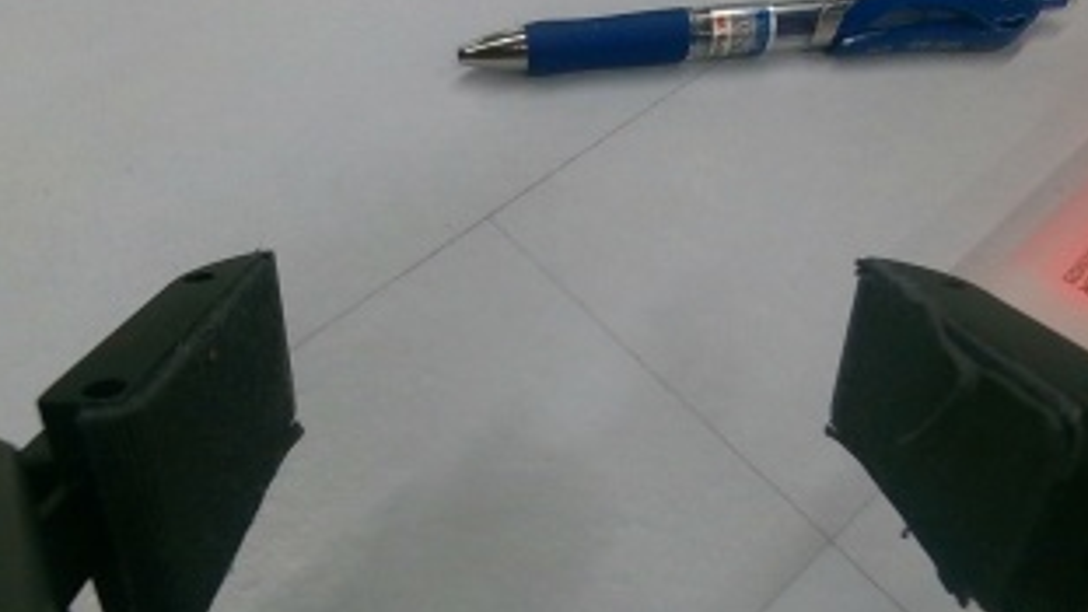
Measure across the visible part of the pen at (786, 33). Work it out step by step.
Real span ≈ 14.7 cm
Edge pixels: (460, 62), (1059, 9)
Span in pixels = √((1059 - 460)² + (62 - 9)²) = 601 px
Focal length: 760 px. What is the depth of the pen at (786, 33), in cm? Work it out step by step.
Distance from the camera = focal length · real span / span in pixels = 760 · 14.7 / 601 = 18.6 cm
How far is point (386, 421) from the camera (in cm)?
14.2
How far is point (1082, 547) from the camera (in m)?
0.072
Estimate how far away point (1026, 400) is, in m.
0.072
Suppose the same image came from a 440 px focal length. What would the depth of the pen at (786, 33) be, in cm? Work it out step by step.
Distance from the camera = focal length · real span / span in pixels = 440 · 14.7 / 601 = 10.8 cm
